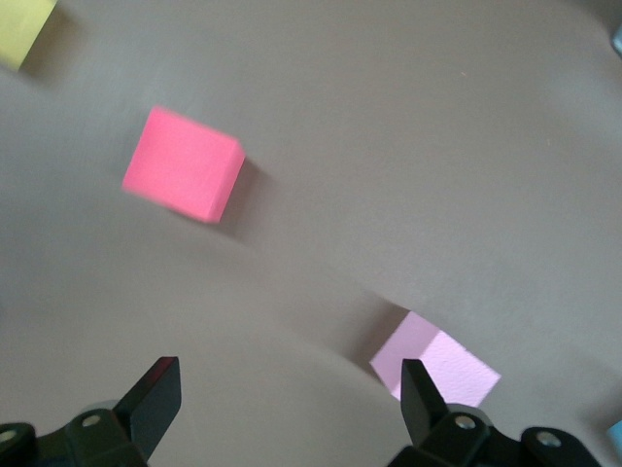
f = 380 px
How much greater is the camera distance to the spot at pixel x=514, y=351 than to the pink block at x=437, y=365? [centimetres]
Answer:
6.9
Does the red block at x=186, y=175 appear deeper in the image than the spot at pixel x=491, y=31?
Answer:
no
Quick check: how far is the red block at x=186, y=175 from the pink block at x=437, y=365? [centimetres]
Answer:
22.6
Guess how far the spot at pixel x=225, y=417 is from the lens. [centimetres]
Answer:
32.7
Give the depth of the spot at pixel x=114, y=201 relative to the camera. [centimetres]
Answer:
31.2
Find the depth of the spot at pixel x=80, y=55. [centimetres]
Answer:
30.4
